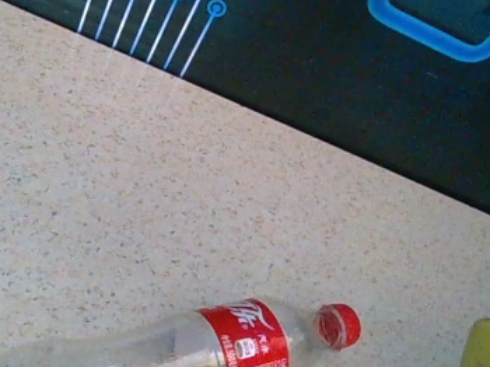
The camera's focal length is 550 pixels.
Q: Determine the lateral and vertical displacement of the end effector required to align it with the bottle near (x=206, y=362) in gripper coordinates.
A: The gripper should go 0.01 meters to the right and 0.17 meters down.
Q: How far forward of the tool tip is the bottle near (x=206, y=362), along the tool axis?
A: Close to 0.15 meters.
